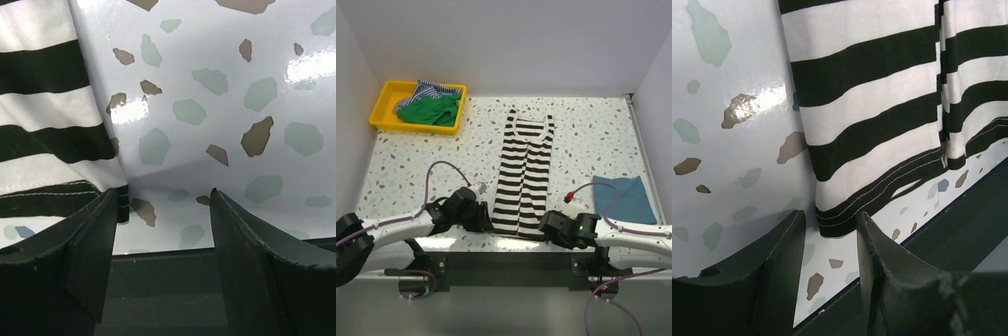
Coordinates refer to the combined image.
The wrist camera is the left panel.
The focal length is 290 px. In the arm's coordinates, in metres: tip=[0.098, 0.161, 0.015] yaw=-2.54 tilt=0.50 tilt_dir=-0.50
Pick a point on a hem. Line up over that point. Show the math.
Hem: at (35, 192)
Where the gripper would land: (167, 190)
Error right in the image ≈ -0.074 m
Error up in the image ≈ -0.006 m
Image right, in the arm's axes = (cos(yaw), sin(yaw)) = (cos(-2.54), sin(-2.54)) = (-0.824, -0.566)
Image up, in the arm's axes = (-sin(yaw), cos(yaw)) = (0.566, -0.824)
Move = error right * image right + error up * image up = -0.074 * (-0.824, -0.566) + (-0.006) * (0.566, -0.824) = (0.058, 0.047) m
New position = tip + move = (0.098, 0.161) + (0.058, 0.047) = (0.156, 0.208) m
Distance to move = sqrt(0.058^2 + 0.047^2) = 0.075 m
Lined up before moving (within 0.02 m)? 0.075 >= 0.02, so no
